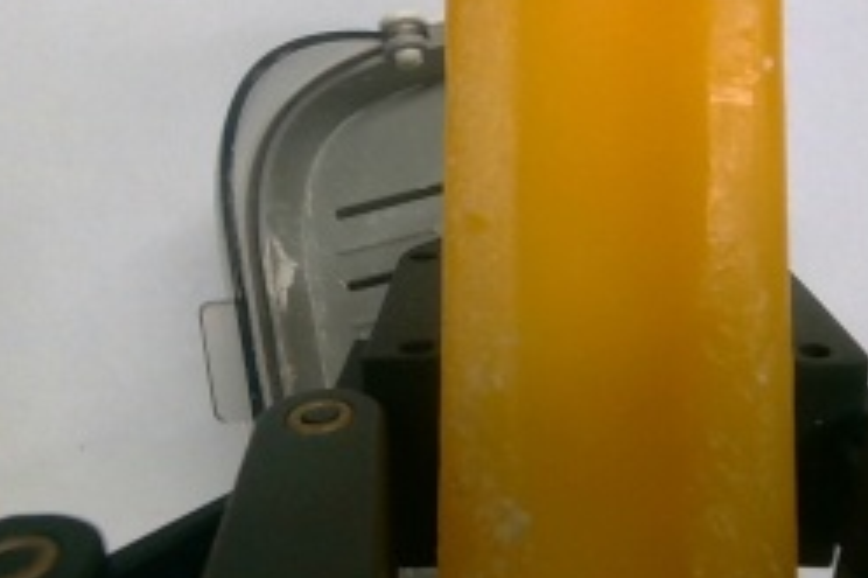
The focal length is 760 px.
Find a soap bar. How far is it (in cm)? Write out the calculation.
Pixel: (614, 513)
Edges: (446, 318), (785, 318)
Size in the image = 785 - 446 = 339 px
Physical size: about 3.3 cm
Distance from the camera = focal length * physical size / size in the image = 760 * 3.3 / 339 = 7.4 cm
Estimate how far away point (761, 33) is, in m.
0.074
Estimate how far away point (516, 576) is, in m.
0.070
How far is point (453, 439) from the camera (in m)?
0.073
